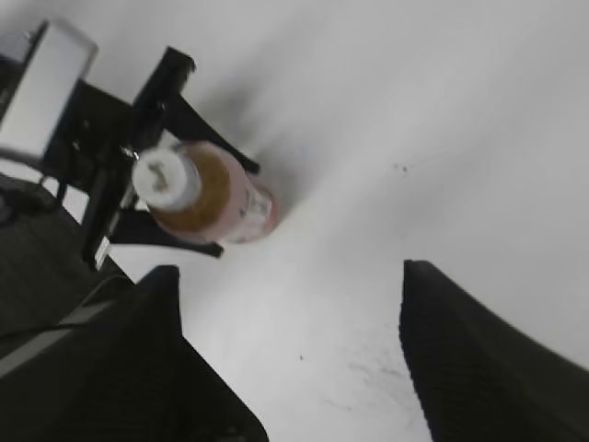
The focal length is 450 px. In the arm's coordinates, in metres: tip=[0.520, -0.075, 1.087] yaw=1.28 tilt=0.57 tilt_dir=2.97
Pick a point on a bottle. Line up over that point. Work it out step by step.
Bottle: pixel (213, 195)
Where the gripper would land: (312, 274)
Error right in the picture ≈ -0.054 m
Error up in the picture ≈ 0.050 m
Picture right, in the arm's axes = (cos(yaw), sin(yaw)) = (cos(1.28), sin(1.28)) = (0.287, 0.958)
Picture up, in the arm's axes = (-sin(yaw), cos(yaw)) = (-0.958, 0.287)
Move = error right · picture right + error up · picture up = -0.054 · (0.287, 0.958) + 0.050 · (-0.958, 0.287) = (-0.063, -0.037) m
New position = tip + move = (0.520, -0.075) + (-0.063, -0.037) = (0.457, -0.112) m
Distance to move = √((-0.063)² + (-0.037)²) = 0.073 m
Lined up before moving (within 0.02 m)? 0.073 ≥ 0.02, so no
